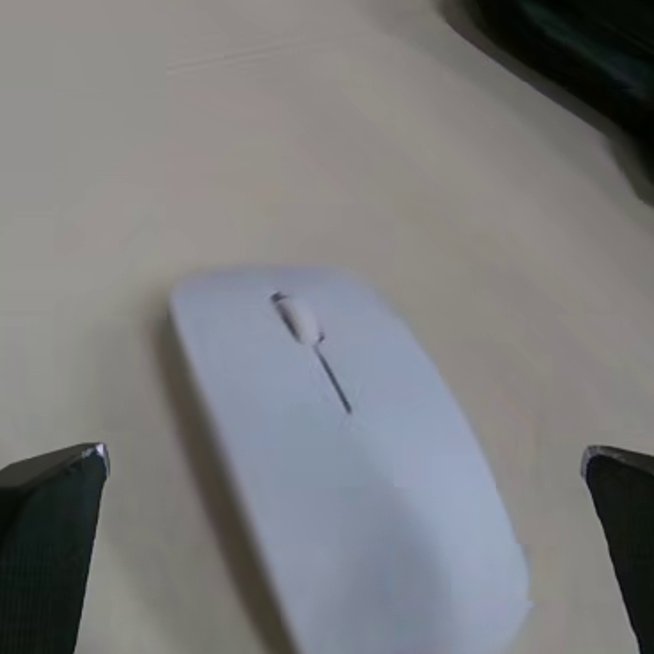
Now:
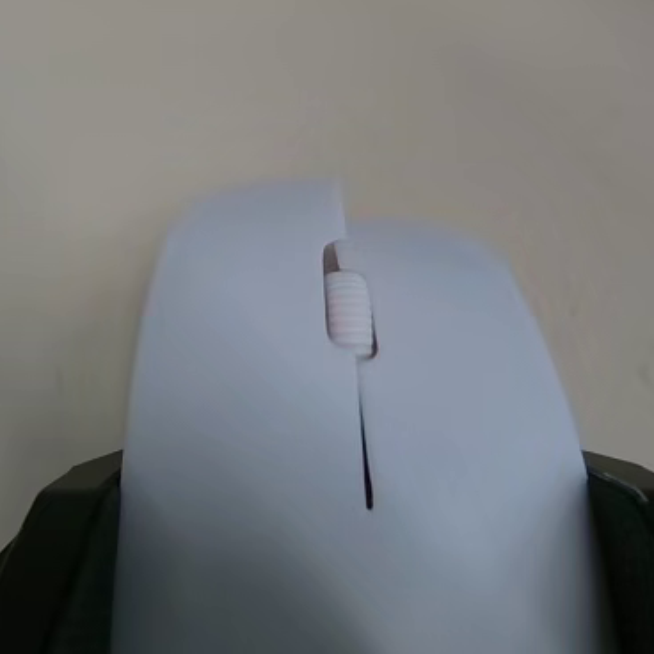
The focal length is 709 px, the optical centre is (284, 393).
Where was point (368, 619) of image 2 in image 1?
[362, 453]
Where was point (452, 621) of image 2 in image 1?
[401, 460]
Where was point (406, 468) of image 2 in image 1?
[381, 391]
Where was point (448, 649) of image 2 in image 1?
[399, 472]
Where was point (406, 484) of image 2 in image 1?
[381, 398]
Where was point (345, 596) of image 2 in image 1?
[351, 441]
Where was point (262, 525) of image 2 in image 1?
[310, 406]
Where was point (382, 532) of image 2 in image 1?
[369, 417]
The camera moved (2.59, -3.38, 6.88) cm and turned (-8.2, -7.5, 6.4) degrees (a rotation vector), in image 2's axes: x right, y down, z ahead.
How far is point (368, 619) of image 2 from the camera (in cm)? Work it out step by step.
Match in image 1: (362, 453)
Lens distortion: small
Corrected for the turn = (362, 453) rotated by (8.2, 7.5, -6.4) degrees = (458, 337)
Shift in y = 337 - 619 = -282 px
Pixels from centre = 337 - 393 = -56 px
Depth = (focal length * move down - pixels from centre * move ahead) / shift = (709 * (-3.38) - (-56) * 6.88) / (-282) = (-2396.42 - (-385.28)) / (-282) = -2011.14 / (-282) = 7.1 cm
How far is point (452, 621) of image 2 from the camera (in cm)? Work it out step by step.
Match in image 1: (401, 460)
Lens distortion: small
Corrected for the turn = (401, 460) rotated by (8.2, 7.5, -6.4) degrees = (500, 340)
Shift in y = 340 - 621 = -281 px
Pixels from centre = 340 - 393 = -53 px
Depth = (focal length * move down - pixels from centre * move ahead) / shift = (709 * (-3.38) - (-53) * 6.88) / (-281) = (-2396.42 - (-364.64)) / (-281) = -2031.78 / (-281) = 7.2 cm
